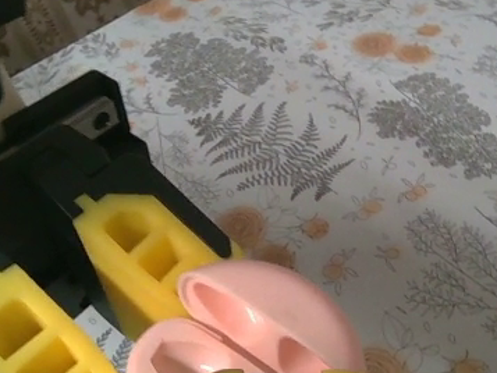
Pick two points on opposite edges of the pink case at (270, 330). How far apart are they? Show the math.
Actual size: about 4.5 cm
Edge pixels: (145, 332), (353, 330)
Size in pixels = sqrt((353 - 145)^2 + (332 - 330)^2) = 208 px
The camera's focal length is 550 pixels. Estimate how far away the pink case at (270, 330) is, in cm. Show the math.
Distance from the camera = focal length * actual size / size in pixels = 550 * 4.5 / 208 = 11.9 cm
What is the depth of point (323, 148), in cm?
44.4
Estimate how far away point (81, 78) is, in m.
0.16
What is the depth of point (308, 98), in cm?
48.8
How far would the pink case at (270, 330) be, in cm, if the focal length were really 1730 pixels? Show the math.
Distance from the camera = focal length * actual size / size in pixels = 1730 * 4.5 / 208 = 37.4 cm
